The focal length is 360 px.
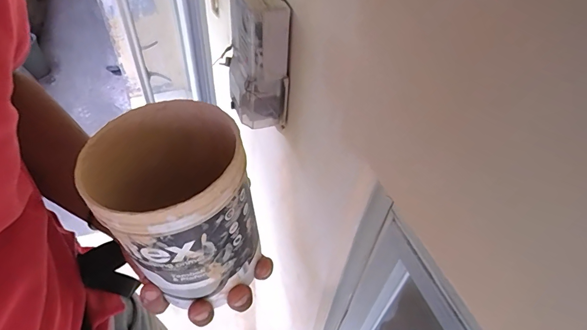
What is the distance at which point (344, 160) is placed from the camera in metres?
0.467

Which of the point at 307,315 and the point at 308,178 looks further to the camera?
the point at 307,315

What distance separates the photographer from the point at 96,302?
15.39 inches

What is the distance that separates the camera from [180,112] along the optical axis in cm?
27.3

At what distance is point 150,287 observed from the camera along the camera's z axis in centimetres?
27.8

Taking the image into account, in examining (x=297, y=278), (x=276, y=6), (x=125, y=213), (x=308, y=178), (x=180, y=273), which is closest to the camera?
(x=125, y=213)

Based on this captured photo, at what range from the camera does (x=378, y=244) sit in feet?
1.363

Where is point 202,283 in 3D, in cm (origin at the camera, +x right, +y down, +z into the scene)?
(-6.9, 8.9, 26.8)

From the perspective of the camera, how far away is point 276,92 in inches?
21.35

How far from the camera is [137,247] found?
22.9 centimetres

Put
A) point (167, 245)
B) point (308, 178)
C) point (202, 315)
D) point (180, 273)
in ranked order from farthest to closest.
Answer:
point (308, 178), point (202, 315), point (180, 273), point (167, 245)

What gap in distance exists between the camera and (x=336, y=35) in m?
0.367

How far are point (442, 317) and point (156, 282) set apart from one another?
0.251 m

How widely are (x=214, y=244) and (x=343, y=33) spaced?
242 mm

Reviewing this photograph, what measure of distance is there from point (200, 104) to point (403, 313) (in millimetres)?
1198

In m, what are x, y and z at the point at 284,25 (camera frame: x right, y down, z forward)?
(-0.011, -0.181, 0.463)

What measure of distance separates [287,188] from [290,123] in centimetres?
13.3

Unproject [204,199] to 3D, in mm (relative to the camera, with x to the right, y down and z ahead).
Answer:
(-52, 20, 207)

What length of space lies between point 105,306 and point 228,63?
397 millimetres

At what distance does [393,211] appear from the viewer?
1.202 feet

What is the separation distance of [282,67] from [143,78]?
1411 millimetres

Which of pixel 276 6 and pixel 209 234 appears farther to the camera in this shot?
pixel 276 6

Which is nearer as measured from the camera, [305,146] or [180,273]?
[180,273]
